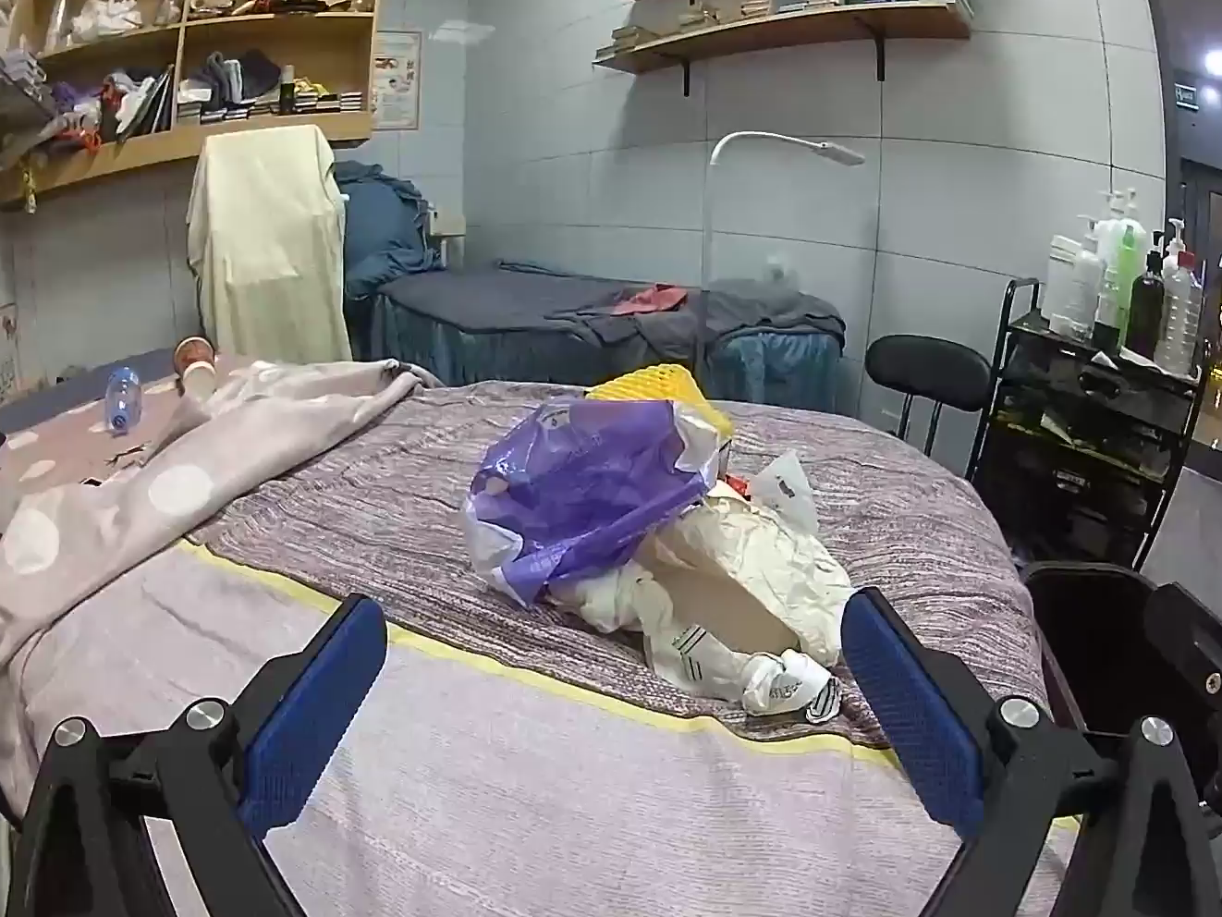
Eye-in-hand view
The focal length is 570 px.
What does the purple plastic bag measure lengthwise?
approx. 14.6 cm
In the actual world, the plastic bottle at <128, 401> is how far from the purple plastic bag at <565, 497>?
approx. 79.6 cm
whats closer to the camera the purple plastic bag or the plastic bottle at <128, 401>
the purple plastic bag
